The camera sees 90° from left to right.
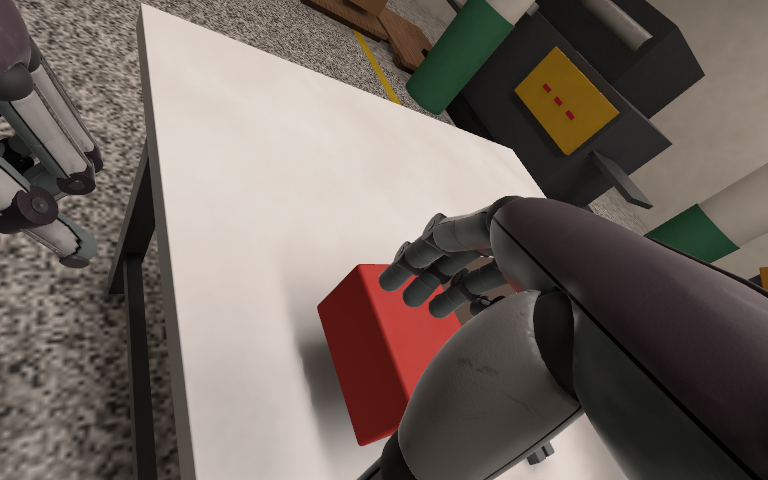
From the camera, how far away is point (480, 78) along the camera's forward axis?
404.1 cm

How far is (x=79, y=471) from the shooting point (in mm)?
909

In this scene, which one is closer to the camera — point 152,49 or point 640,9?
point 152,49

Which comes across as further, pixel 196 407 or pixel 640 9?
pixel 640 9

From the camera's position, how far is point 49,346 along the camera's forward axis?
101.3cm

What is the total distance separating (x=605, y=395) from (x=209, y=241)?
1.576 ft

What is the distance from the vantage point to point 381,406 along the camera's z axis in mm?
335

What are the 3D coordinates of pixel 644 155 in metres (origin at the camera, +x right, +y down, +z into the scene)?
(2.567, -0.833, 3.778)

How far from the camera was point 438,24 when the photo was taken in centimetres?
669.1

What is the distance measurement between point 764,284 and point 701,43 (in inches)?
326.17

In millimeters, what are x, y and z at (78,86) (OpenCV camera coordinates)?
(-1237, -621, 1552)

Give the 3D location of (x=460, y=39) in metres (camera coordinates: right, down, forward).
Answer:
(0.667, -1.747, 3.340)

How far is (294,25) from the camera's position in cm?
313.3

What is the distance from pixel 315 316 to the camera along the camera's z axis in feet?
1.632

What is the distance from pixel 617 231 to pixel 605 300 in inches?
0.97

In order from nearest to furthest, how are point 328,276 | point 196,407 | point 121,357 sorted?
point 196,407, point 328,276, point 121,357

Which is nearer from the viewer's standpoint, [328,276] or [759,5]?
[328,276]

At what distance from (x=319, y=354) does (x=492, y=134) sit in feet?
12.547

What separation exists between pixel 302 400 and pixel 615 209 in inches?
273.29

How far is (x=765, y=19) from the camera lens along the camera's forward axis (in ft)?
19.131

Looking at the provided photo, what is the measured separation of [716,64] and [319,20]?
21.784 feet

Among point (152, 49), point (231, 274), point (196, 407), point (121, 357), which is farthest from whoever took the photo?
point (121, 357)

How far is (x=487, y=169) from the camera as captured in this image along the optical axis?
3.953 feet
